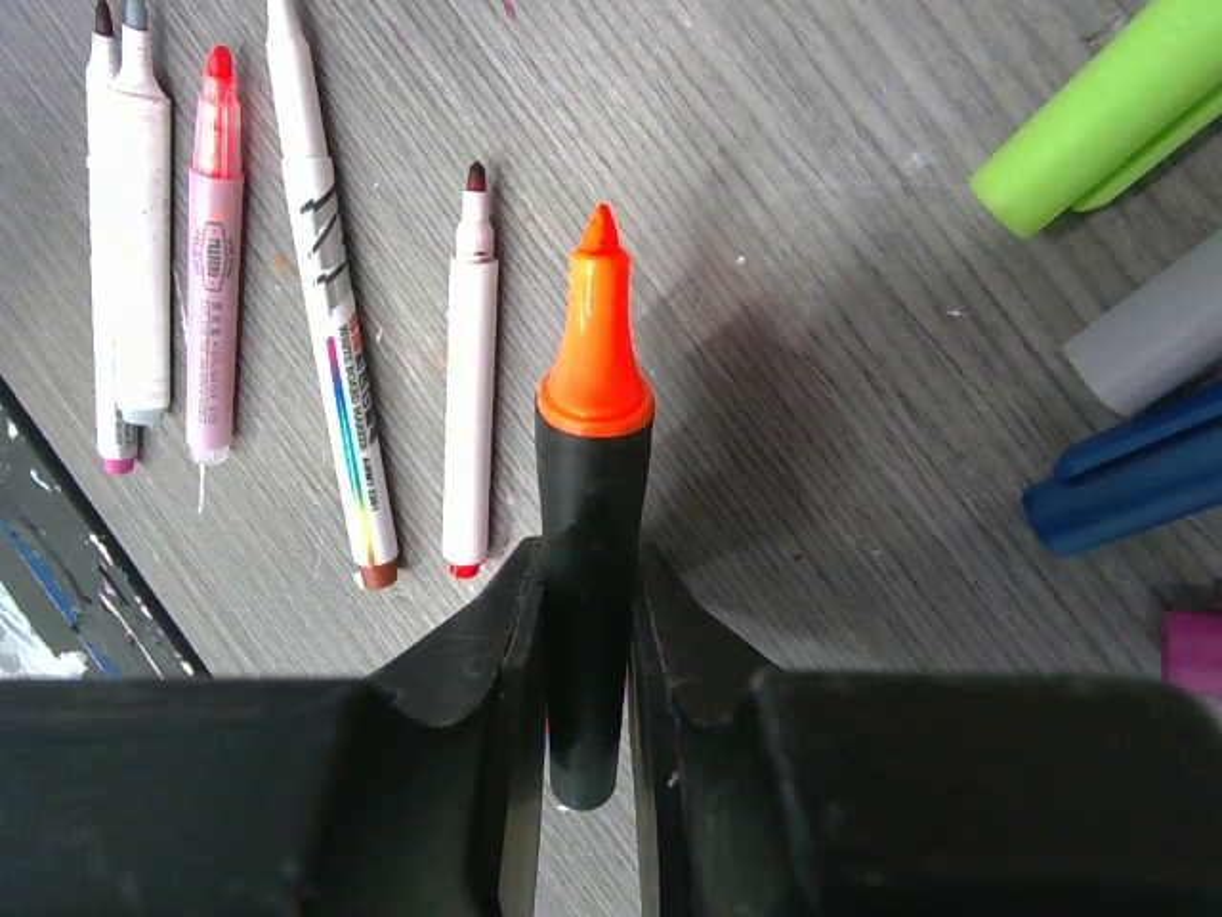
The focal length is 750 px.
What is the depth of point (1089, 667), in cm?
11.4
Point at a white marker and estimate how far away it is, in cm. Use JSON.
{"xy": [472, 268], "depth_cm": 13.7}
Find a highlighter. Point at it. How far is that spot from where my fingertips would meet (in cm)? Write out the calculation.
Where the fingertips would meet: pixel (589, 557), depth ≈ 14.9 cm
Highlighter: pixel (596, 400), depth ≈ 9.7 cm
Ahead = object depth − fingertip depth = 9.7 − 14.9 = -5.2 cm
Right of the fingertips ≈ 0.2 cm
Down from the fingertips ≈ -2.6 cm
Total distance = √(ahead² + right² + down²) = √((-5.2)² + 0.2² + (-2.6)²) = 5.8 cm
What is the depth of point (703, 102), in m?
0.113
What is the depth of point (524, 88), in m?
0.127
